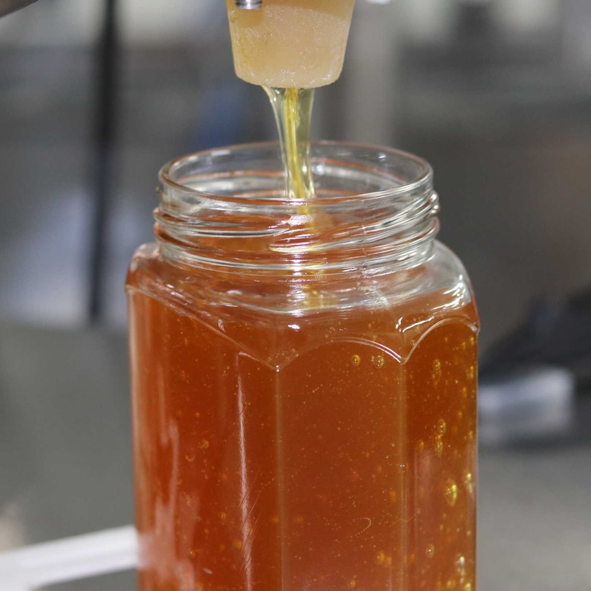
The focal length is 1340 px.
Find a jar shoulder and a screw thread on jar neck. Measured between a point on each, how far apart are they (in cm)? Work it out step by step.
Jar shoulder: at (310, 293), depth ≈ 28.2 cm
Screw thread on jar neck: at (276, 226), depth ≈ 28.2 cm
Gap across the image ≈ 1.6 cm
Depth gap = 28.2 - 28.2 = 0.0 cm
Total distance = √(gap across the image² + depth gap²) = √(1.6² + 0.0²) = 1.6 cm
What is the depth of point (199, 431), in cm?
28.8
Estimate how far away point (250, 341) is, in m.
0.276
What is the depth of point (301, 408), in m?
0.275
